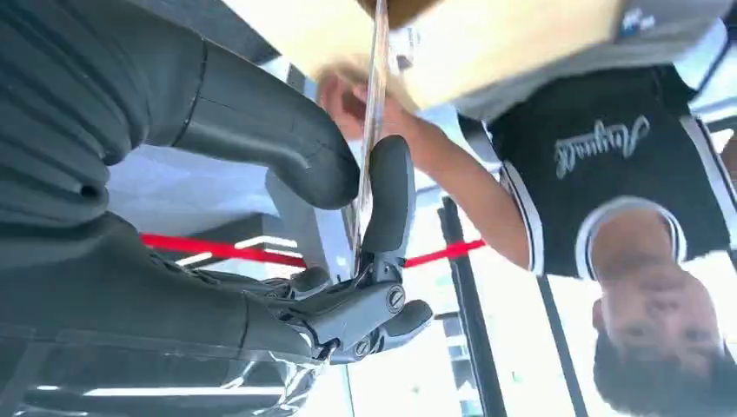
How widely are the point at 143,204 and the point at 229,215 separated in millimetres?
720

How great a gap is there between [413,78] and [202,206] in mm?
2993

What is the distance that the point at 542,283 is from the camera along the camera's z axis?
3.040 metres

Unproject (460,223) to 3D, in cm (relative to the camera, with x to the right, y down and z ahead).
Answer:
(85.9, 11.7, 354.3)

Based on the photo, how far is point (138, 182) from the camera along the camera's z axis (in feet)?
8.410

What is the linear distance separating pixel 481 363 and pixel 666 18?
9.878 feet

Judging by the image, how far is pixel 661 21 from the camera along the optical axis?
1.674ft

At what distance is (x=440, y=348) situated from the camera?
341.0 cm

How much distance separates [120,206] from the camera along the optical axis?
2876 mm

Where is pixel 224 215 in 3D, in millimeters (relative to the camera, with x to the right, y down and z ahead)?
(-1319, 42, 3432)

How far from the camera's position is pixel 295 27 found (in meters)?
0.421

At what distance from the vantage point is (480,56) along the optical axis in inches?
20.37

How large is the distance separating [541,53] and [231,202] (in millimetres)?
2987

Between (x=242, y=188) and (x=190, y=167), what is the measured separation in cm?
52.3

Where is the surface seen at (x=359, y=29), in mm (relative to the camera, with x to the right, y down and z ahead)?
(-11, -215, 441)

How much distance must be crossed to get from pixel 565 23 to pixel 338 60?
11.71 inches

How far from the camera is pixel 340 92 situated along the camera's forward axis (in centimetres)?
50.2

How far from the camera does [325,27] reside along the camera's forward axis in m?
0.428
